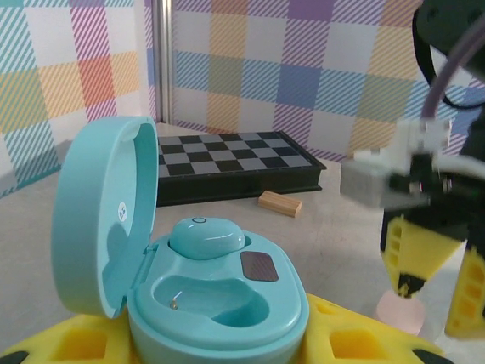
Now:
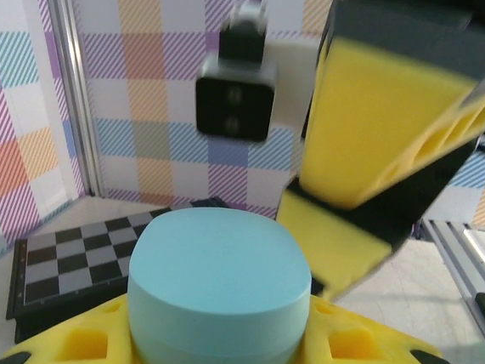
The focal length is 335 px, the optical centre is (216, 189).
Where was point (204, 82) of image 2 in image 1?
moved
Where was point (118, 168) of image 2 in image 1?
[189, 101]
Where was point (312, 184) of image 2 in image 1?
moved
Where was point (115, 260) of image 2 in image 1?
[189, 163]
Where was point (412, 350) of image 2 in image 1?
on the gripper
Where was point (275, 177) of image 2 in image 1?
[340, 121]
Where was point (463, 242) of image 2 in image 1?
out of view
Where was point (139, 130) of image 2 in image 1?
[215, 65]
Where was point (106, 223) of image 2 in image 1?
[180, 137]
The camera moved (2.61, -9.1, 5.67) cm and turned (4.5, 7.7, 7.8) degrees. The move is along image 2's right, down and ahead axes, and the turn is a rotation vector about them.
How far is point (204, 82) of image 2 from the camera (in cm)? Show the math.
Same point in image 1: it moved, so can't triangulate
Depth ≈ 16.9 cm
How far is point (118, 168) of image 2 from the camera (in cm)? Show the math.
Same point in image 1: (189, 101)
Lens distortion: small
With the camera's turn undone = (189, 101) rotated by (-4.5, -7.7, -7.8) degrees = (134, 134)
Parallax in y = 134 - 168 = -34 px
Pixels from centre = 134 - 189 = -55 px
Depth = (focal length · move down - pixels from centre · move ahead) / parallax = (335 · (-9.1) - (-55) · 5.67) / (-34) = (-3048.5 - (-311.85)) / (-34) = -2736.65 / (-34) = 80.5 cm
